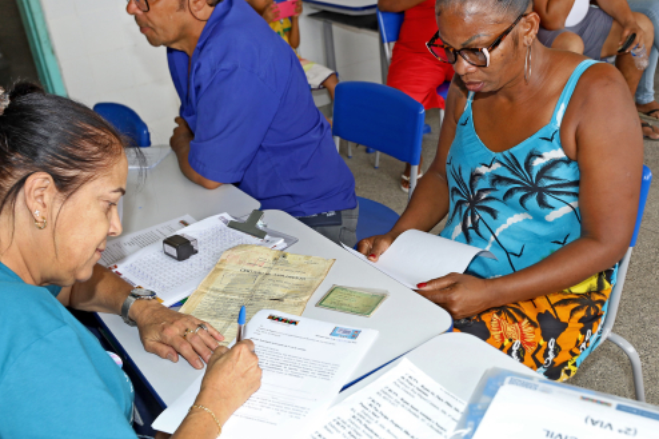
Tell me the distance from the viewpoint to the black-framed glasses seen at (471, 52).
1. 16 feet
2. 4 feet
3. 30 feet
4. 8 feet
2
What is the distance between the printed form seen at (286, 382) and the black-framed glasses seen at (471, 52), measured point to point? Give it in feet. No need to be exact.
2 feet
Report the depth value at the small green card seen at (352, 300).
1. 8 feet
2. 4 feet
2
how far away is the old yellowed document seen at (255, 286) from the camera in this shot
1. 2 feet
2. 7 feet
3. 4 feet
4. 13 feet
3
